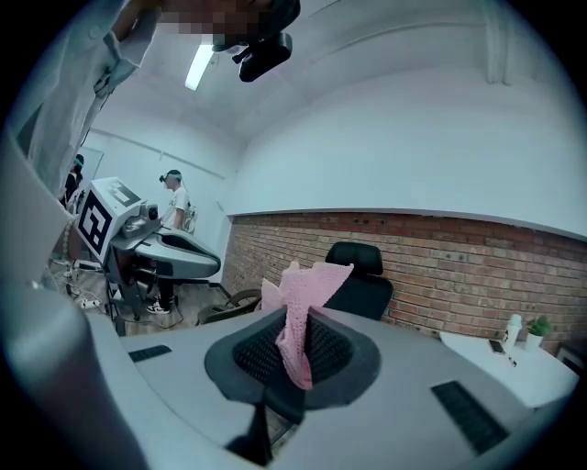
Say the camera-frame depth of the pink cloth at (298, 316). 4.0 in
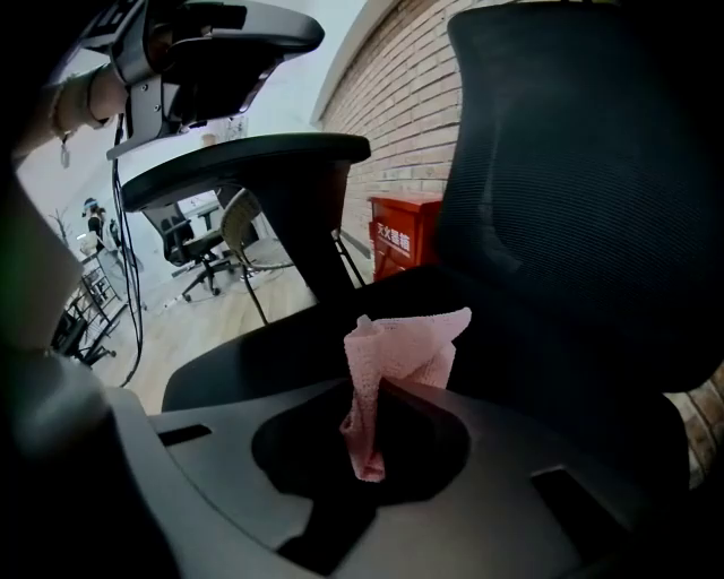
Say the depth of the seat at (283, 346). 5.9 in
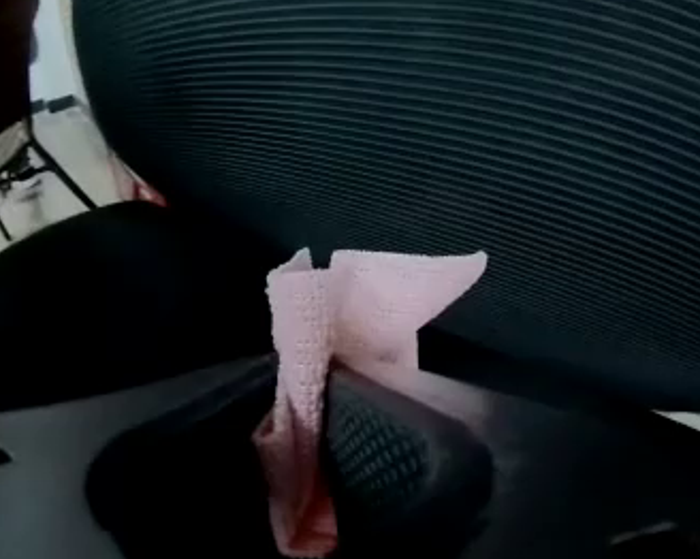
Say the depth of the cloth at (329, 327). 4.4 in
